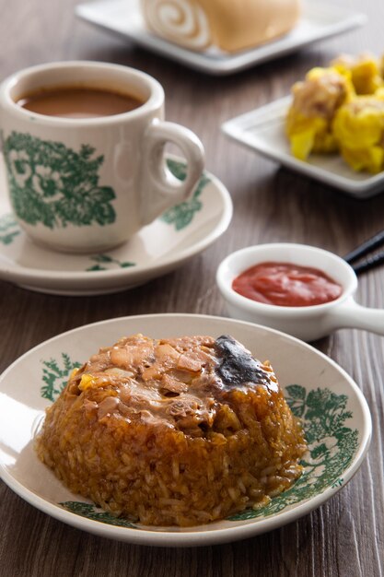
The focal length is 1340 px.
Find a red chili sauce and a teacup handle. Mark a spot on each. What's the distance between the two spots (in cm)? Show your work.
Red chili sauce: at (286, 285), depth ≈ 57.5 cm
Teacup handle: at (161, 174), depth ≈ 61.0 cm
Offset in the image plane ≈ 7.4 cm
Depth offset = 61.0 - 57.5 = 3.5 cm
Straight-line distance = √(offset in the image plane² + depth offset²) = √(7.4² + 3.5²) = 8.2 cm
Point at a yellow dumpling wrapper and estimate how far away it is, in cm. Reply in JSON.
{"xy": [316, 111], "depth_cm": 69.9}
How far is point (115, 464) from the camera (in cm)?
45.7
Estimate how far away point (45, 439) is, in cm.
47.8
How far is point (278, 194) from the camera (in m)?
0.697
